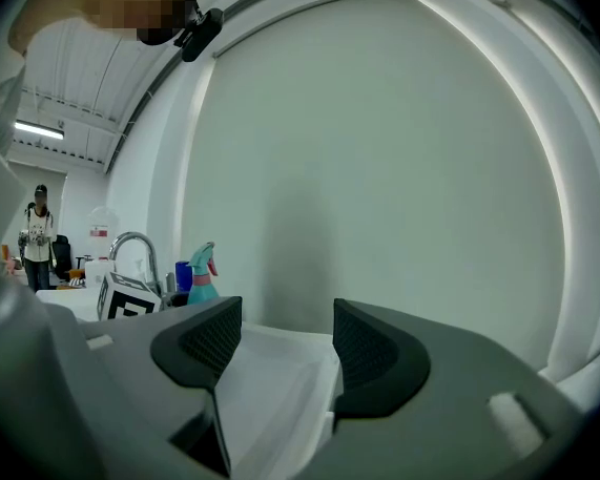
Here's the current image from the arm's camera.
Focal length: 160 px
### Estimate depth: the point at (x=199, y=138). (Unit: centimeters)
About 64.9 cm

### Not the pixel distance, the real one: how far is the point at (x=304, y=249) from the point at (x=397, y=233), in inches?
About 9.3 in

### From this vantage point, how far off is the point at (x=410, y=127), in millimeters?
About 318 mm

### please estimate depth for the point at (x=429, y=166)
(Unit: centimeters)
About 30.8 cm

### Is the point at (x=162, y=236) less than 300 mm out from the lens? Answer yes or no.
No

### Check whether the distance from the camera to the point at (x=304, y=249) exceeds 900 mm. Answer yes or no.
No

